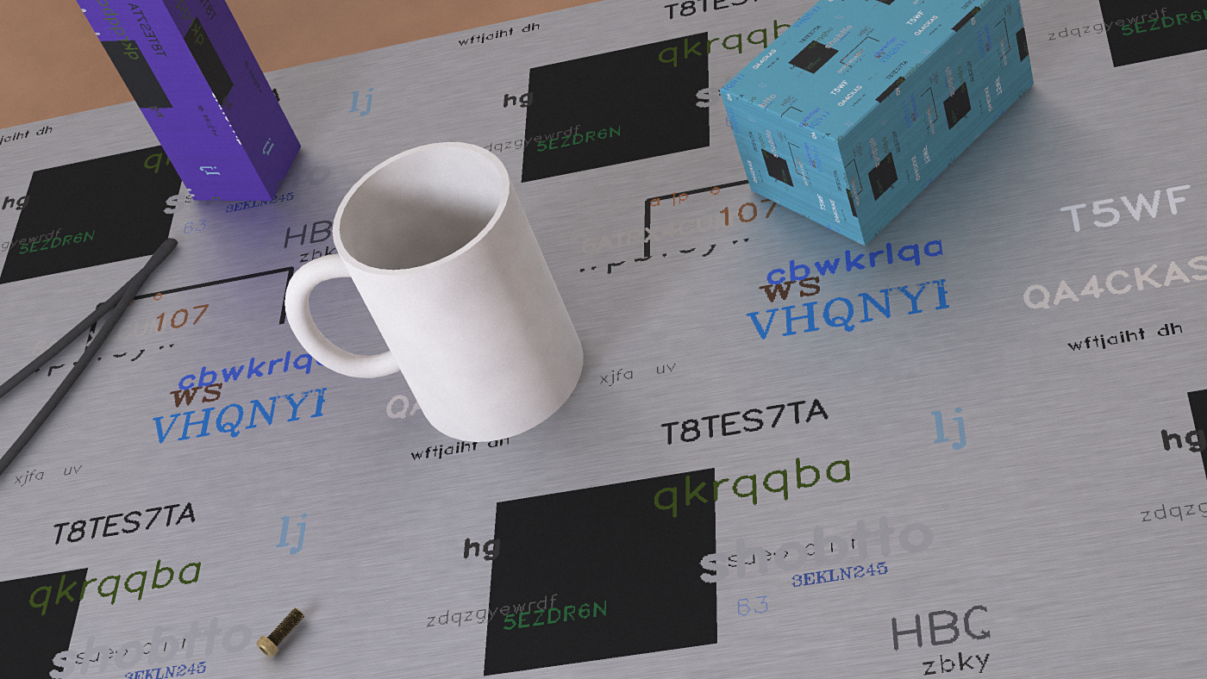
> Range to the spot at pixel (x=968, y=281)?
Its depth is about 86.9 cm.
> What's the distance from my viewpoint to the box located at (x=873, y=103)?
Roughly 86.4 cm.
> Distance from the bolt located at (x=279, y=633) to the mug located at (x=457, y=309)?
~15.2 cm
